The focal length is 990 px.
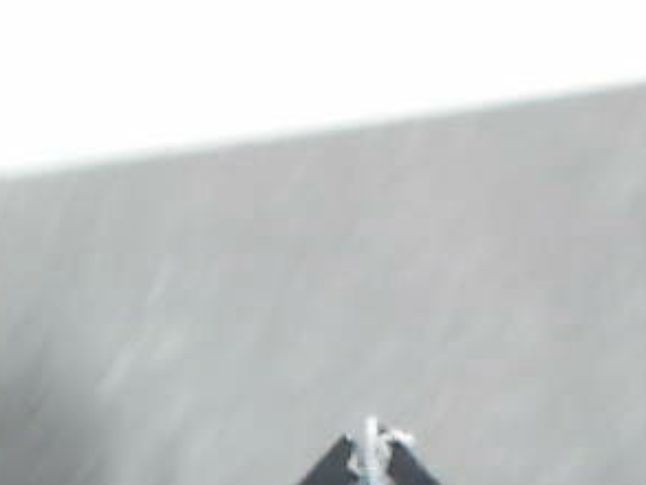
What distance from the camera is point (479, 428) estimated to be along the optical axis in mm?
476

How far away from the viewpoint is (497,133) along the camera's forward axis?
706 millimetres

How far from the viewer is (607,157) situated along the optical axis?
26.01 inches

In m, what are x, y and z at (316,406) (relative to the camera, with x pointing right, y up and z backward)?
(-0.003, -0.084, -0.503)

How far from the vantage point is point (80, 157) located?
0.745 m

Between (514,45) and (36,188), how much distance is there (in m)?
0.364

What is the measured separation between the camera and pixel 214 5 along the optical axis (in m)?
0.717

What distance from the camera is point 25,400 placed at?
53.5cm

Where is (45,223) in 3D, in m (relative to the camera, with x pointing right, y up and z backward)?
(-0.185, 0.012, -0.677)

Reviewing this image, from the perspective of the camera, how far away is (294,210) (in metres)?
0.655

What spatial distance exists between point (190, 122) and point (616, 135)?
31.7cm

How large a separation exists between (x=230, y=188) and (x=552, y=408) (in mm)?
295

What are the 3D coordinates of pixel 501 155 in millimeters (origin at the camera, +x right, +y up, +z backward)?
(123, 60, -680)

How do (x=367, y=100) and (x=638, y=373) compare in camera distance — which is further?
(x=367, y=100)

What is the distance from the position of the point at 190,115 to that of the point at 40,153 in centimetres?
11.4

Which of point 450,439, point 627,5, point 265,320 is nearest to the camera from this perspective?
point 450,439

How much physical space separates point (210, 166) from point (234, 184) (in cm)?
3.3

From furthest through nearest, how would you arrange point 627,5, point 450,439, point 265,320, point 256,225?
point 627,5 → point 256,225 → point 265,320 → point 450,439

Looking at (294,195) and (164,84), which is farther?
(164,84)

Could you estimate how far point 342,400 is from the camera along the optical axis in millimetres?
505

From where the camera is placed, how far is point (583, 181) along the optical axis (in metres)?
0.641

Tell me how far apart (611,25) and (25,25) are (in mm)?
425

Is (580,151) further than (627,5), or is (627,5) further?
(627,5)
